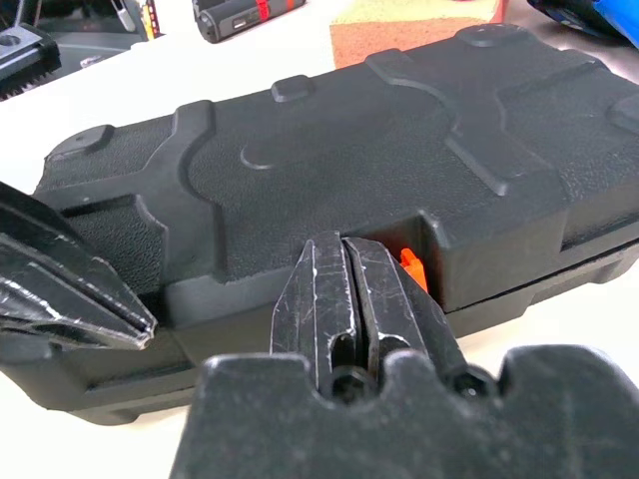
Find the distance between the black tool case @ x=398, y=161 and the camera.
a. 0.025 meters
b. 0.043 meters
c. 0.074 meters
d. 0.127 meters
d
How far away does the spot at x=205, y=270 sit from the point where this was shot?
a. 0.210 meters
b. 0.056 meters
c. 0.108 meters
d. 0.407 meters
c
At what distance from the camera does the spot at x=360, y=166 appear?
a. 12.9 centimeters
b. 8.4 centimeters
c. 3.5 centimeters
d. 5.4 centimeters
a
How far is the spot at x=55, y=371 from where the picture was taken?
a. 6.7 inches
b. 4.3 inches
b
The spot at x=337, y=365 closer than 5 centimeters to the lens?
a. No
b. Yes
a
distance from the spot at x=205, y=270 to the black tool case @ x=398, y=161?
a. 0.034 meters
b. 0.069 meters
b
